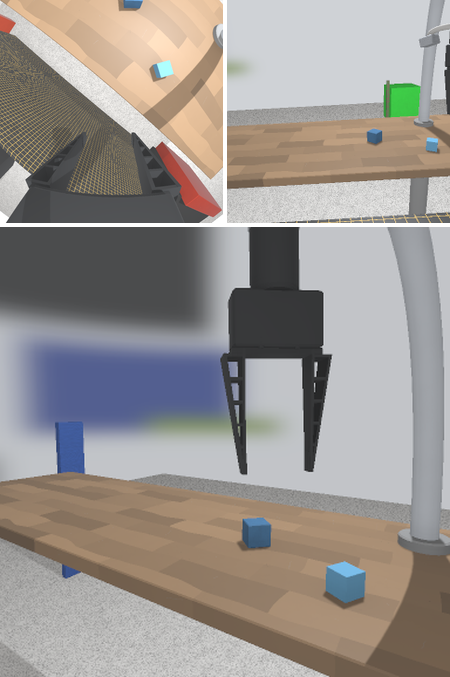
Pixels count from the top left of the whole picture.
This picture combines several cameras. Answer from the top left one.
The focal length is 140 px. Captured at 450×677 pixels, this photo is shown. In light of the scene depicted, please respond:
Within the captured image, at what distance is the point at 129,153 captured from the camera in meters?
0.910

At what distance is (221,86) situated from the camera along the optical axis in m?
0.342

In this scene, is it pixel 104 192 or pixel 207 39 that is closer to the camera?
pixel 207 39

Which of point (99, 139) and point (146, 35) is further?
point (99, 139)

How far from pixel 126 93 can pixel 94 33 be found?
18.3 centimetres

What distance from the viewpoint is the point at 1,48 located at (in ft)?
2.120

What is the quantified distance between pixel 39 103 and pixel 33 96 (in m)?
0.049

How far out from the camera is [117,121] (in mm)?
1339

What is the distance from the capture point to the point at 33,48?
115.5cm

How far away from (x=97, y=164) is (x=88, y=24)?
51.4cm

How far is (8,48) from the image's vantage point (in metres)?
0.744

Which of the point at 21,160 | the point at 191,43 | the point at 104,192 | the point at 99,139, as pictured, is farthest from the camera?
the point at 99,139

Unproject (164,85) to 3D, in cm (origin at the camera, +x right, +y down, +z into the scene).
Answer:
(14.4, -7.2, 34.7)

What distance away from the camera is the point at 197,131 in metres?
0.381

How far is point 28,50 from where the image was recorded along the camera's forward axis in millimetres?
1065

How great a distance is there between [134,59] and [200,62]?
205mm

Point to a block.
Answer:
[163, 69]

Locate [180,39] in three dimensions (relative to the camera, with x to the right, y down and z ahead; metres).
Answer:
(0.196, -0.207, 0.312)
